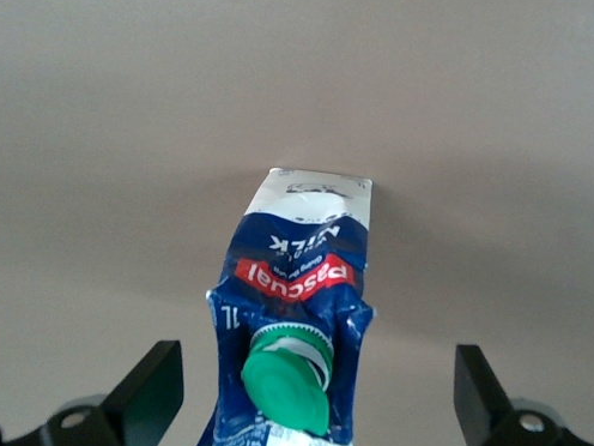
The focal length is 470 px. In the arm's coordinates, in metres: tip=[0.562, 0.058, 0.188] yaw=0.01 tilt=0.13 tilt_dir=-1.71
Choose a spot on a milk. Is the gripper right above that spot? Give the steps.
Milk: at (289, 305)
Where the gripper would land: (323, 355)
Offset right in the image ≈ -0.014 m
Offset up in the image ≈ 0.010 m
Image right, in the arm's axes = (cos(yaw), sin(yaw)) = (cos(0.01), sin(0.01)) = (1.000, 0.010)
Image up, in the arm's axes = (-sin(yaw), cos(yaw)) = (-0.010, 1.000)
Move = offset right × image right + offset up × image up = -0.014 × (1.000, 0.010) + 0.010 × (-0.010, 1.000) = (-0.014, 0.010) m
New position = tip + move = (0.562, 0.058) + (-0.014, 0.010) = (0.548, 0.068) m
Distance to move = √((-0.014)² + 0.010²) = 0.017 m
Lined up (within 0.02 m)? 0.017 < 0.02, so yes
